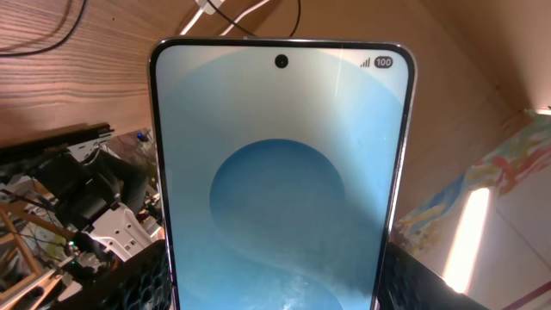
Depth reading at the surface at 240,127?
Roughly 7.5 cm from the viewpoint.

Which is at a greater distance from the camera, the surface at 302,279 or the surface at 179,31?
The surface at 179,31 is farther.

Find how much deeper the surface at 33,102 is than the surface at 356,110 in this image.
My estimate is 29.6 cm.

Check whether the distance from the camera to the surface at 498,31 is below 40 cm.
no

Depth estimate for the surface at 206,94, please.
Roughly 7.2 cm.

